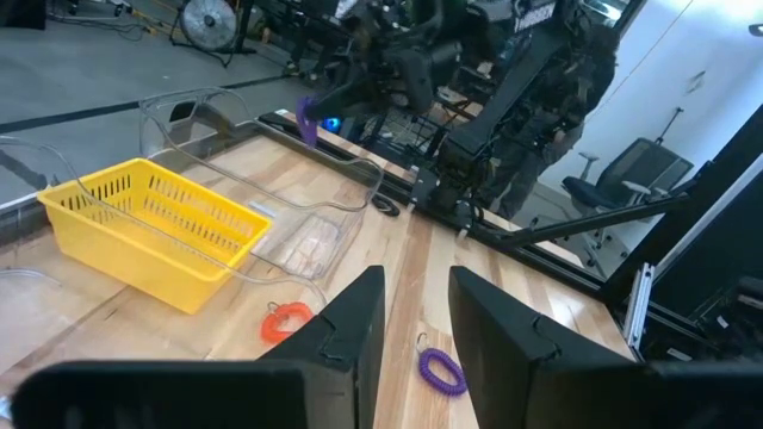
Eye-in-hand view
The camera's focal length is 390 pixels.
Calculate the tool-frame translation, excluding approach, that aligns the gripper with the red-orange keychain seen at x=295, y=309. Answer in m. It's 0.098 m left and 0.158 m down in the gripper's frame.
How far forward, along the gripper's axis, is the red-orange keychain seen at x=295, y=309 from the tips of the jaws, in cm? Around 22.9 cm to go.
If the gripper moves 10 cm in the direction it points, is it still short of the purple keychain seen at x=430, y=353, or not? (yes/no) Yes
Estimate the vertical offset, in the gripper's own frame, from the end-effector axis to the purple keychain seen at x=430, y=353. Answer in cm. The up/down offset of the purple keychain seen at x=430, y=353 from the tool axis, in the gripper's frame, is 22.2 cm down.
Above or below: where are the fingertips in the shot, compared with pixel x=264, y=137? The fingertips appear below pixel x=264, y=137 in the shot.
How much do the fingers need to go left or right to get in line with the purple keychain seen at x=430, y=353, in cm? Should be 3.9 cm right.
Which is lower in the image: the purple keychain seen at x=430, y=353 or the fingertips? In the image, the purple keychain seen at x=430, y=353 appears lower than the fingertips.
